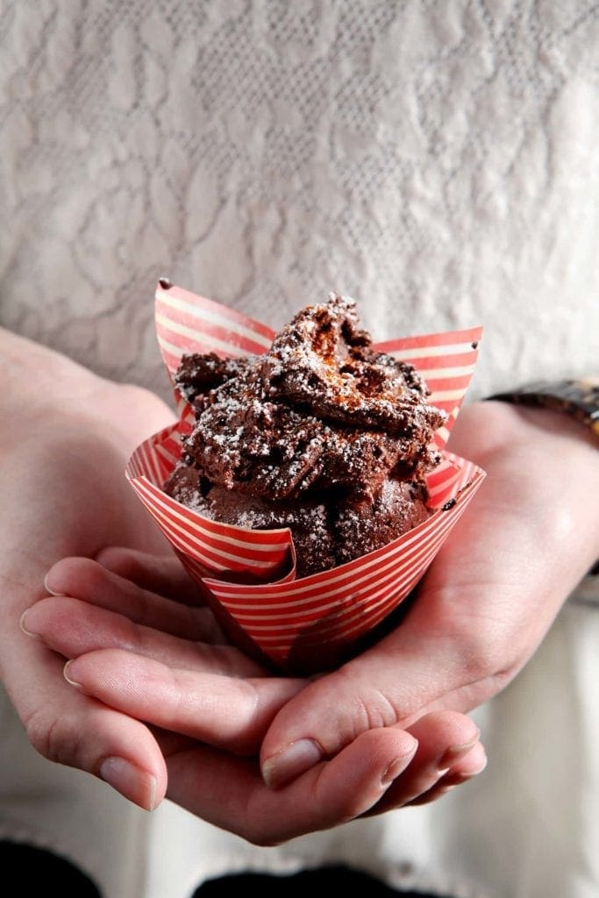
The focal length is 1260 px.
From the viewpoint of this shot, is the chocolate cupcake under 71 centimetres away? True or false? true
If you measured straight from the red and white striped paper located at column 269, row 553 to the chocolate cupcake located at column 310, row 440 with a ruler, what would you get? No need to be exact. 3 centimetres
Find the depth of the red and white striped paper. No need to be exact. 30 centimetres
Checking: how far is pixel column 295, row 461 from pixel column 390, row 21? No need to be exact. 18 centimetres
How far away from the viewer does pixel column 295, row 461 sit? No need to be exact. 30 centimetres
